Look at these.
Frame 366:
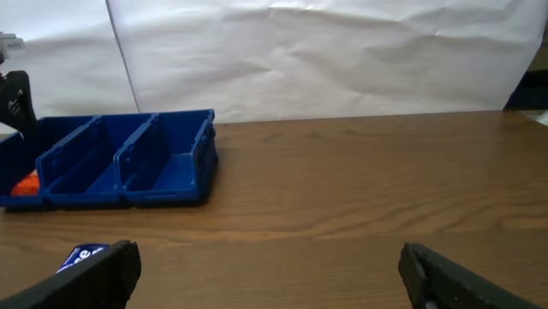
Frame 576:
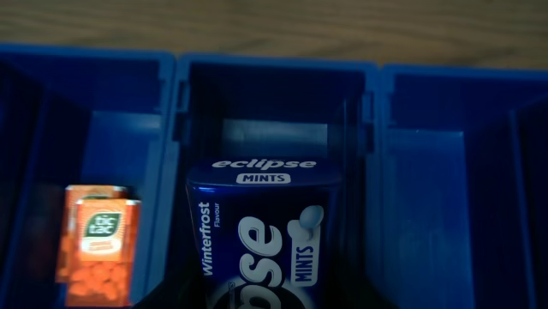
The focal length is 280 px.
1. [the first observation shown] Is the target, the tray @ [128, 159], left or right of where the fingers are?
Left
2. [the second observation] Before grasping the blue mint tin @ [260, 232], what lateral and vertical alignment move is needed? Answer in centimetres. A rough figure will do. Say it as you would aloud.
Left zero centimetres, up three centimetres
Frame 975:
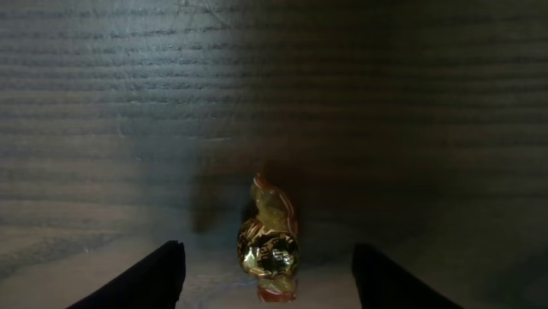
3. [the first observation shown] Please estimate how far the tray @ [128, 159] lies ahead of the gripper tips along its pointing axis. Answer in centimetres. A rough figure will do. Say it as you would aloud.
Twenty-four centimetres
